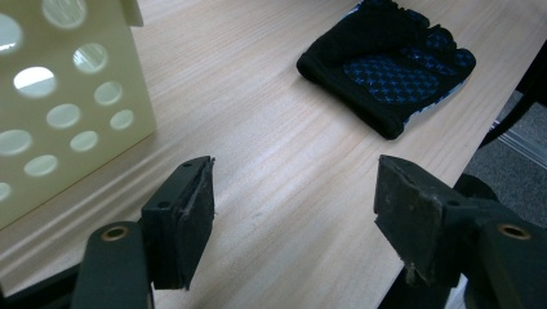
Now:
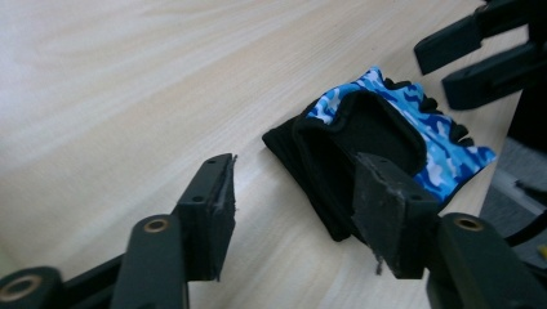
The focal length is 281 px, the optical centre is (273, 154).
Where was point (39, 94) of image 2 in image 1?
out of view
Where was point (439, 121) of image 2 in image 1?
moved
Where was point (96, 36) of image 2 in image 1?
out of view
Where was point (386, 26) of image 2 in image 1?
out of view
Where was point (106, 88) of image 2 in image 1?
out of view
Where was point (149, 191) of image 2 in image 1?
[219, 59]
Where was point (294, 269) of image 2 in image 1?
[340, 118]
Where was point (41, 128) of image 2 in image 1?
hidden
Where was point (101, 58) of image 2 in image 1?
out of view
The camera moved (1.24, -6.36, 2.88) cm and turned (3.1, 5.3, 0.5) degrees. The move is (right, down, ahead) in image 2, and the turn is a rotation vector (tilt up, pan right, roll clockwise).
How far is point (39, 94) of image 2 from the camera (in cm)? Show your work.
In image 1: out of view, so can't triangulate
Depth by eye ~ 14.9 cm
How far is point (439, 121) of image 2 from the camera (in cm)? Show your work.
In image 1: it moved, so can't triangulate
Depth by eye ~ 17.0 cm
